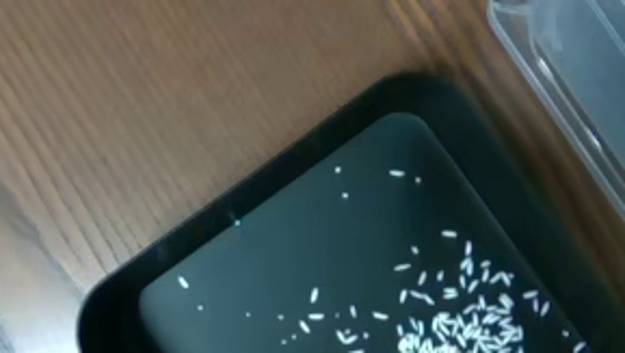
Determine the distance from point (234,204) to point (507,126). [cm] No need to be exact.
13 cm
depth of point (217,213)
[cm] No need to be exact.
32 cm
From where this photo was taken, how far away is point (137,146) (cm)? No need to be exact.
33 cm
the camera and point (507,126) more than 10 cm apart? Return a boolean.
True
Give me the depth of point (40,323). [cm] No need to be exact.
32 cm
